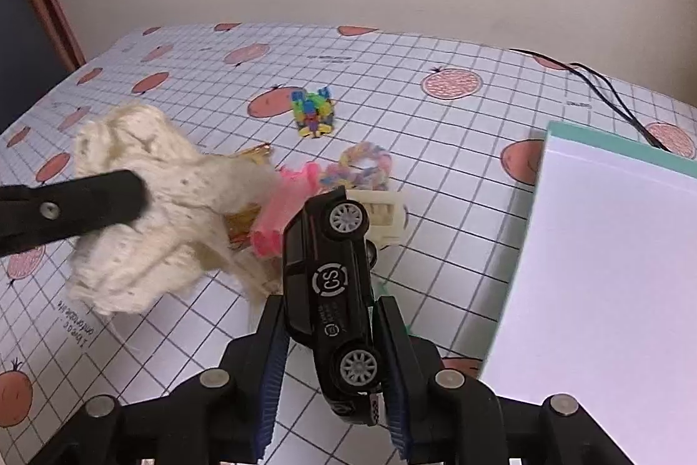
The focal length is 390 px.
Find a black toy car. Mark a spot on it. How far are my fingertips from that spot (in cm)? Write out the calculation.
Where the fingertips would meet: at (330, 311), depth ≈ 12.9 cm
Black toy car: at (328, 256), depth ≈ 10.9 cm
Forward = object depth − fingertip depth = 10.9 − 12.9 = -2.0 cm
Right of the fingertips ≈ -0.1 cm
Down from the fingertips ≈ -2.2 cm
Distance = √(forward² + right² + down²) = √((-2.0)² + (-0.1)² + (-2.2)²) = 3.0 cm
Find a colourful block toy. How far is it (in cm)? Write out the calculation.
Pixel: (311, 109)
Edges: (311, 93), (316, 136)
Size in the image = √((316 − 311)² + (136 − 93)²) = 43 px
Actual size ≈ 4.1 cm
Depth = focal length × actual size ÷ size in the image = 390 × 4.1 ÷ 43 = 37.2 cm
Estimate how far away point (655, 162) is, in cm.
23.9
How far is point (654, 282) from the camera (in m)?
0.193
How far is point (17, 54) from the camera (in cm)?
111.3
